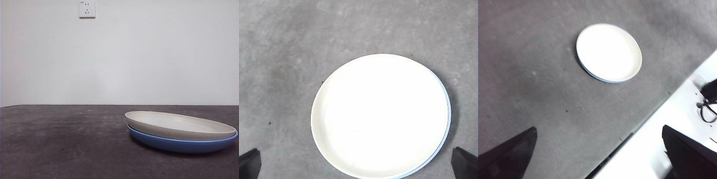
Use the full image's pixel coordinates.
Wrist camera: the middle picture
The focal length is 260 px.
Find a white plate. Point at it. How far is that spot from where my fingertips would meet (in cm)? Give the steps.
Where the fingertips would meet: at (357, 156), depth ~ 12.3 cm
White plate: at (380, 117), depth ~ 40.9 cm
Forward = object depth - fingertip depth = 40.9 - 12.3 = 28.6 cm
Right of the fingertips ~ 3.8 cm
Down from the fingertips ~ 0.8 cm
Total distance = sqrt(forward**2 + right**2 + down**2) = sqrt(28.6**2 + 3.8**2 + 0.8**2) = 28.9 cm
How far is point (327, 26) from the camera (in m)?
0.544
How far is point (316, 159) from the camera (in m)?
0.416
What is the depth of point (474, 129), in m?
0.364
